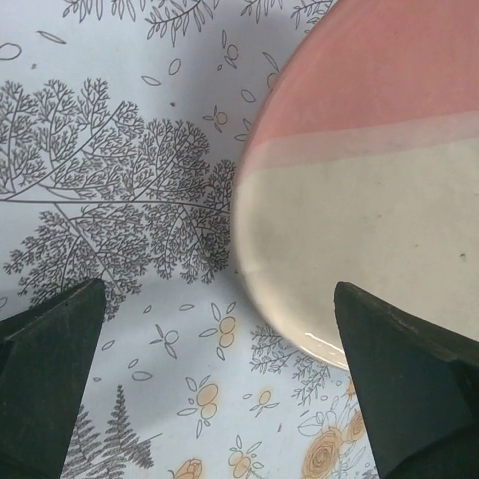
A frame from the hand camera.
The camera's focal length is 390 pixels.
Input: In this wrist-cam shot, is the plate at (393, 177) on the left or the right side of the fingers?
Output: right
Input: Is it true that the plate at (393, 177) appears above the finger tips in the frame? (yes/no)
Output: Yes.
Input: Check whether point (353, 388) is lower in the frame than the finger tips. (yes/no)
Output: Yes.
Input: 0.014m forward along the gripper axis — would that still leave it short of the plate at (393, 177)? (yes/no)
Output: Yes.
